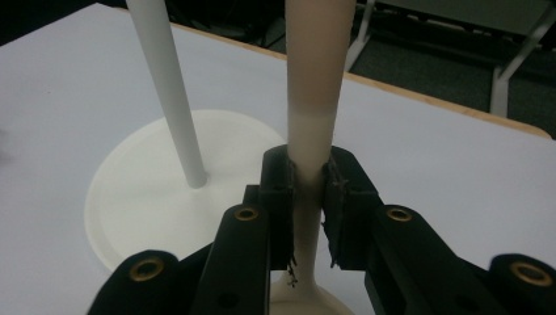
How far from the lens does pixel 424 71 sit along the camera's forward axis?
1.554m

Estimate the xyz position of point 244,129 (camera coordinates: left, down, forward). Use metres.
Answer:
(0.038, -0.033, 0.334)

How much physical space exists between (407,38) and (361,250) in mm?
2007

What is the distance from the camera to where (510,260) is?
5.8cm

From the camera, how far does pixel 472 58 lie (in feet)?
5.414

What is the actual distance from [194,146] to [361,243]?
0.636ft

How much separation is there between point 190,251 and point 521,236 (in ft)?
1.017

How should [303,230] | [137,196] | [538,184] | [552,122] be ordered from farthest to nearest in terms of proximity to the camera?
[552,122], [538,184], [137,196], [303,230]

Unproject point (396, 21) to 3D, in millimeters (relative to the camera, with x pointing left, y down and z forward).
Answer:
(-791, -900, 1882)

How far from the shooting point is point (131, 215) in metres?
0.260

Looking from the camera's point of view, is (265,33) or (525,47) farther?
(265,33)

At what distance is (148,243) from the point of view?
0.246 metres

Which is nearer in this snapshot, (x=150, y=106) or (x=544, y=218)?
(x=544, y=218)

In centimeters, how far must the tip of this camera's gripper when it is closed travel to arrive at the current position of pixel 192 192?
19.2

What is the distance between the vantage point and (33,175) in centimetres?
29.7

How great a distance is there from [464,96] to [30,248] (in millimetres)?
1704

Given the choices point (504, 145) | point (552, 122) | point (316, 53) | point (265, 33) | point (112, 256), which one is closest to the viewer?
point (316, 53)

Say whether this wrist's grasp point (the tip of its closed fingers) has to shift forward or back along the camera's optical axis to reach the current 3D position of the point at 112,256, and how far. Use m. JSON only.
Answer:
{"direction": "forward", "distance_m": 0.123}

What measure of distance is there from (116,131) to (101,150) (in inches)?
1.17

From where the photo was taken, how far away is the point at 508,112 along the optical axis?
4.461 feet

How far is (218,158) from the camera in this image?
30.6 cm

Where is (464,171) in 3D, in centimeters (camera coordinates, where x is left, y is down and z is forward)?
(-21.1, 1.6, 31.9)

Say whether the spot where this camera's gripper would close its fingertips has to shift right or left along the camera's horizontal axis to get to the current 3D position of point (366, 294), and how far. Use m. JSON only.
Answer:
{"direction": "right", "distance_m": 0.065}

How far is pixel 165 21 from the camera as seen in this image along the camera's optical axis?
0.164 m

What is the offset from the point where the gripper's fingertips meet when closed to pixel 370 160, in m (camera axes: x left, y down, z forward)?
(-0.097, -0.002, 0.212)

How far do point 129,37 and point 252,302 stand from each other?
539 mm

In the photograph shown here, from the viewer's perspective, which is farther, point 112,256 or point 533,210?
point 533,210
